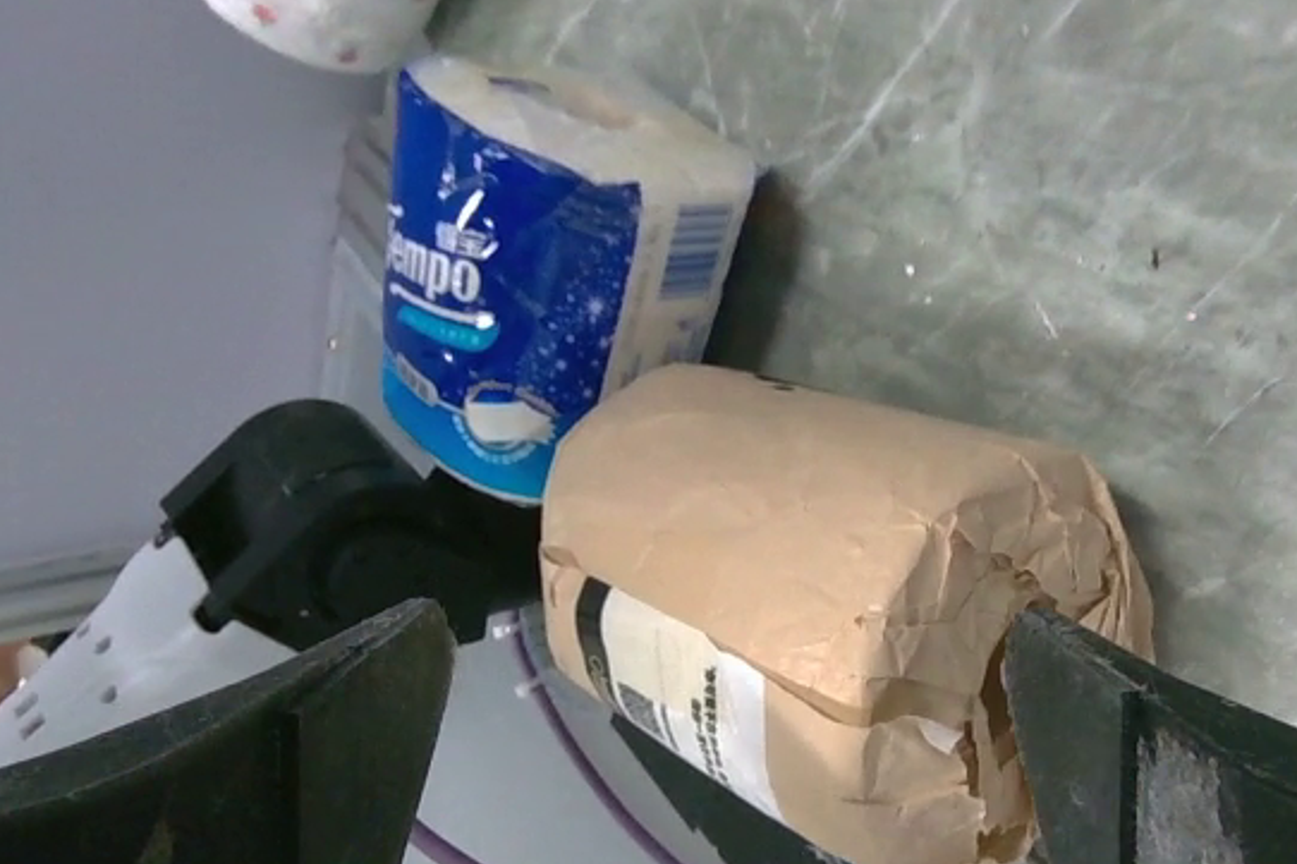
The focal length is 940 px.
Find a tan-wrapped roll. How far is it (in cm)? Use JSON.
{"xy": [790, 573], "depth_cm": 19.0}
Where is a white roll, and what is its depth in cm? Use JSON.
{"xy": [341, 3], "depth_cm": 38.3}
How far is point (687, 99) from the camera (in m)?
0.330
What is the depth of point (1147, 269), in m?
0.224
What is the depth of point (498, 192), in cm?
25.0
